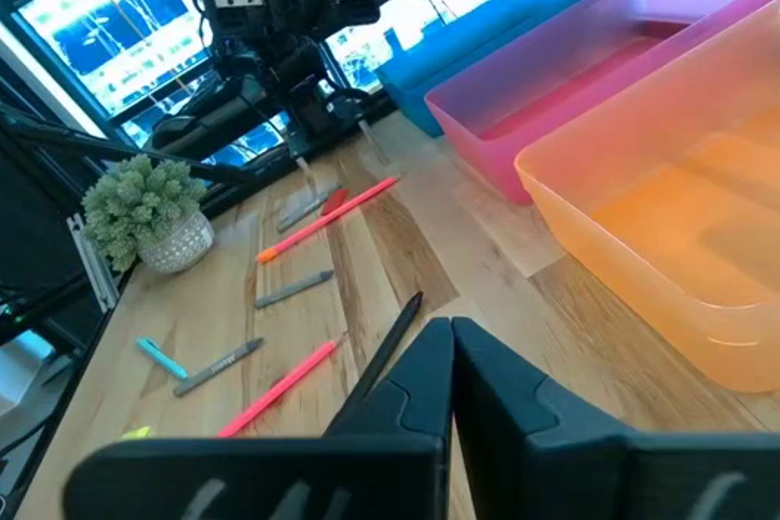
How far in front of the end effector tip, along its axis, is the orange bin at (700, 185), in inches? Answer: around 8.6 inches
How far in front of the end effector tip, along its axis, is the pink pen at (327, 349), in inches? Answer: around 8.6 inches
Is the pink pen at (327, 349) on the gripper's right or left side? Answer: left
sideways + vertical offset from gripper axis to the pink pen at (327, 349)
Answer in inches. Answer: left 2.9 inches, then down 5.4 inches
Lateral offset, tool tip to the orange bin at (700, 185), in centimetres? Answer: right 18.2 centimetres
